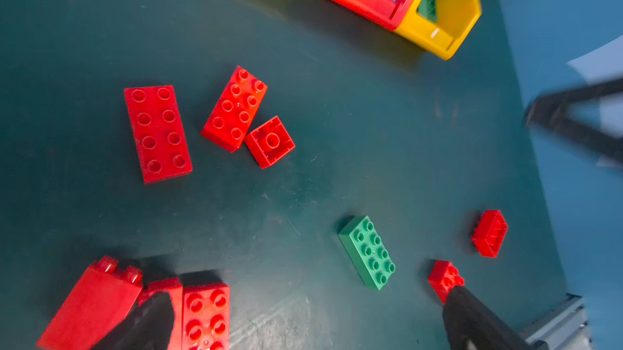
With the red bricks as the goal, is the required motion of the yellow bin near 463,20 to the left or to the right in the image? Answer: left
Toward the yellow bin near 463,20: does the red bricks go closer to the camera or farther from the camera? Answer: farther
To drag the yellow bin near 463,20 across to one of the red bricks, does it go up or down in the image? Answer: down
